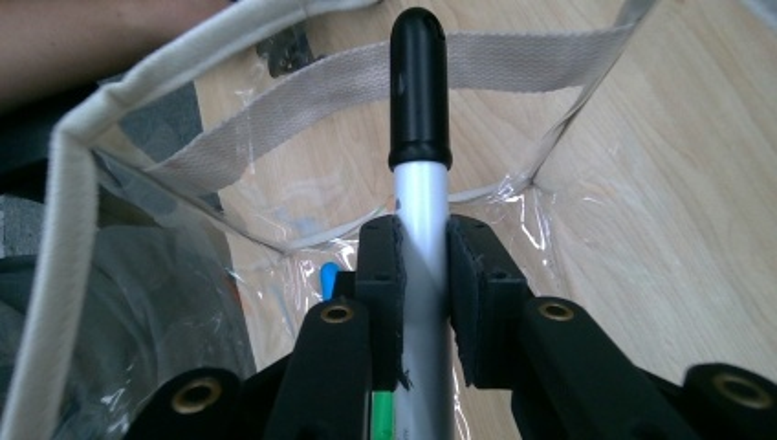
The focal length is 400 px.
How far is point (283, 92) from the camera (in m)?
0.157
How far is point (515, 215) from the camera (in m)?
0.296
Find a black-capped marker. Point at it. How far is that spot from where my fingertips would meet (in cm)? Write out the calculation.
Where the fingertips would meet: at (419, 243), depth ~ 11.2 cm
Black-capped marker: at (420, 138), depth ~ 12.1 cm
Forward = object depth - fingertip depth = 12.1 - 11.2 = 0.9 cm
Right of the fingertips ~ 0.1 cm
Down from the fingertips ~ -3.1 cm
Total distance = sqrt(forward**2 + right**2 + down**2) = sqrt(0.9**2 + 0.1**2 + (-3.1)**2) = 3.2 cm
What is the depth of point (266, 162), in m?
0.332
